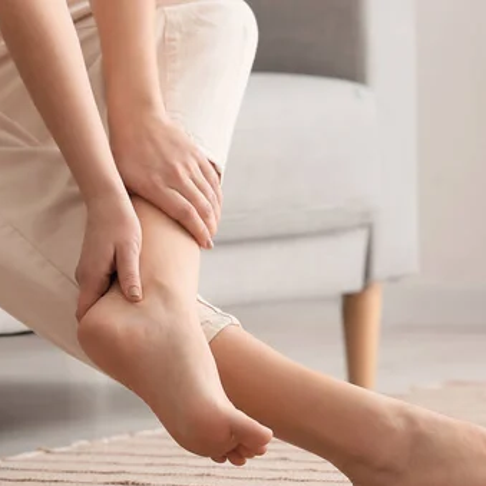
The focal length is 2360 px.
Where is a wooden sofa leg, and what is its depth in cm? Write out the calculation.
Location: (363, 334)
Edges: (361, 386), (370, 284)
Size in the image = √((370 − 361)² + (386 − 284)²) = 102 px
Real size ≈ 14.5 cm
Depth = focal length × real size ÷ size in the image = 2360 × 14.5 ÷ 102 = 335.5 cm
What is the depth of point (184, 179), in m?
2.227
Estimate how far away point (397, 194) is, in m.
3.465
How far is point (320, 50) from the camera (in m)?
3.468
